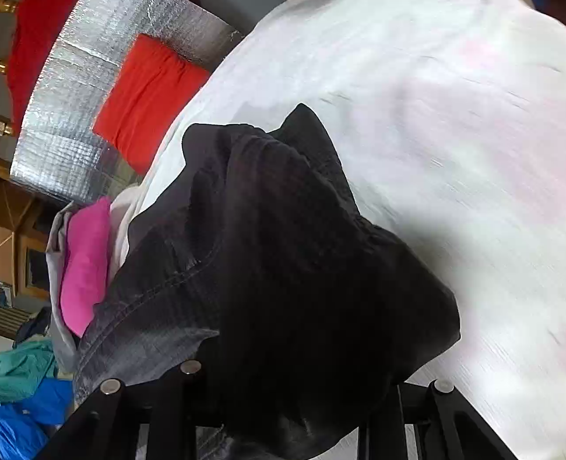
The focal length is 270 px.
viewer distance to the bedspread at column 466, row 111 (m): 0.125
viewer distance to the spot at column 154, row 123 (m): 0.708
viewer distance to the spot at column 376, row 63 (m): 0.192
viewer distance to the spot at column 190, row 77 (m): 0.674
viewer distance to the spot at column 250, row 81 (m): 0.366
